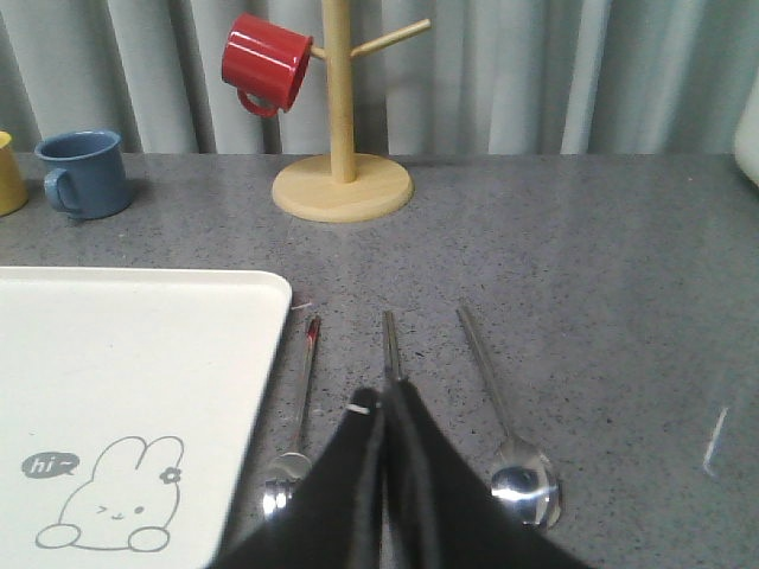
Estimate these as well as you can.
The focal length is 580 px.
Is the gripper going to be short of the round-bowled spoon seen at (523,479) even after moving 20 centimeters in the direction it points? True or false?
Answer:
False
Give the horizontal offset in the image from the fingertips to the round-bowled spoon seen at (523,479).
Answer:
76 millimeters right
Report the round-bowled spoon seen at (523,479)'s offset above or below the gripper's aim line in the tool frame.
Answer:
148 millimeters down
